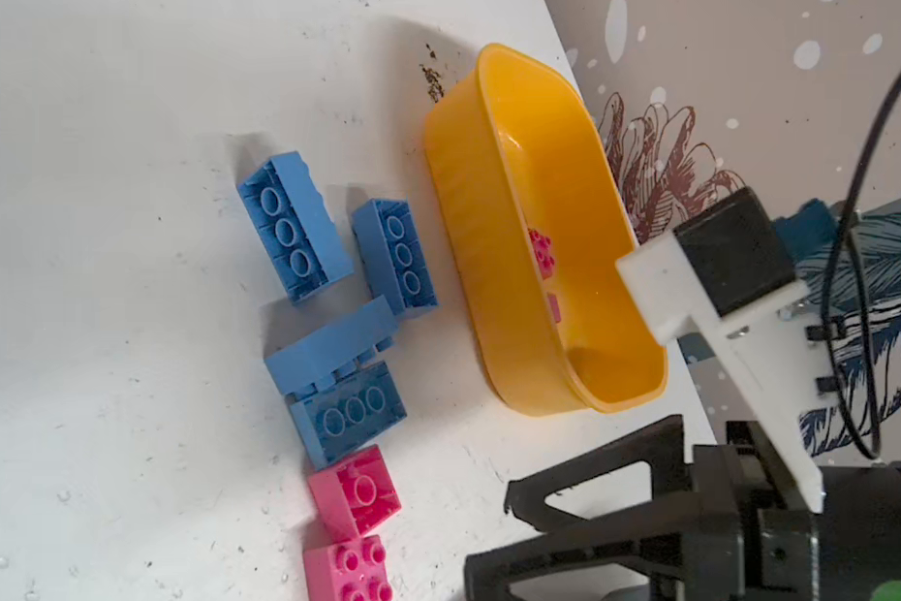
Is it a mistake to try to cover the blue brick @ [278, 192] with a cloth cut exactly to the outline of the smaller yellow tray @ [491, 131]?
No.
If the smaller yellow tray @ [491, 131] rested centered on top of the pink lego @ [356, 494], would it hide the pink lego @ [356, 494] from a camera looking straight down?
Yes.
